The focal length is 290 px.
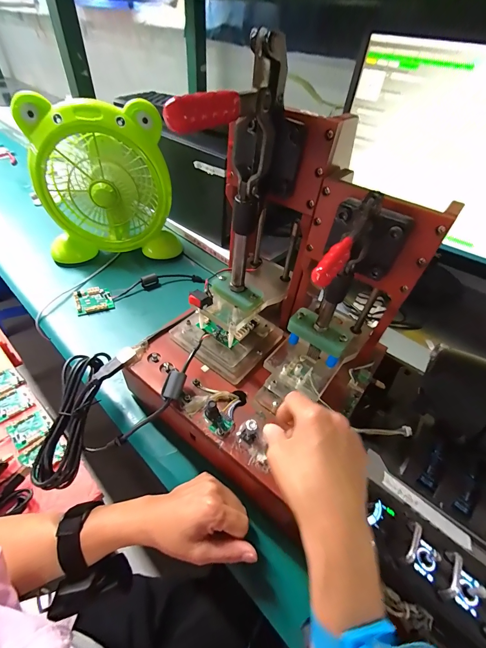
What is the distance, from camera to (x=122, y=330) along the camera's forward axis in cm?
51.1

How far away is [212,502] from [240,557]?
5.2cm

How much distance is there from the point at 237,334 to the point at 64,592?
298 millimetres

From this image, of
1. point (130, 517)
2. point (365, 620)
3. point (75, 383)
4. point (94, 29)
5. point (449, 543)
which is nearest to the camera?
point (365, 620)

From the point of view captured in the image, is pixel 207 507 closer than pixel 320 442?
No

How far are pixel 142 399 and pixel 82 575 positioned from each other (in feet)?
0.584

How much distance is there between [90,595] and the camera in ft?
0.893

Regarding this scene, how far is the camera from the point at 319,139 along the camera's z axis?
0.758 ft

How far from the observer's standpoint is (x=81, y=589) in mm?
266

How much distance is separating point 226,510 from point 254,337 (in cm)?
18.7

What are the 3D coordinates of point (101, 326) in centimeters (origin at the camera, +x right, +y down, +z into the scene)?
(-24.7, 0.4, 50.0)

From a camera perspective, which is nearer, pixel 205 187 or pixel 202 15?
pixel 205 187

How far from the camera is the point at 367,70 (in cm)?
46.4

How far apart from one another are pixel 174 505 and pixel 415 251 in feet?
1.032

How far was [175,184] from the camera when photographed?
563 mm

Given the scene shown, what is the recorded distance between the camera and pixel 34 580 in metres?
0.269

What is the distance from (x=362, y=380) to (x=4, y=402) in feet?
2.072

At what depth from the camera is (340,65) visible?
2.278ft

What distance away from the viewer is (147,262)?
60.0 cm

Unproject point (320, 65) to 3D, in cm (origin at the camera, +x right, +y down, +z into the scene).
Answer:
(18.7, -62.4, 69.4)

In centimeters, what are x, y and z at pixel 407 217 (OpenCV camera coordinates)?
(12.4, -8.0, 21.5)

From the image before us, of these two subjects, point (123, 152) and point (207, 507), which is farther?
point (123, 152)

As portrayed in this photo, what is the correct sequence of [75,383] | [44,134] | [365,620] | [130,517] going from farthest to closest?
[44,134], [75,383], [130,517], [365,620]
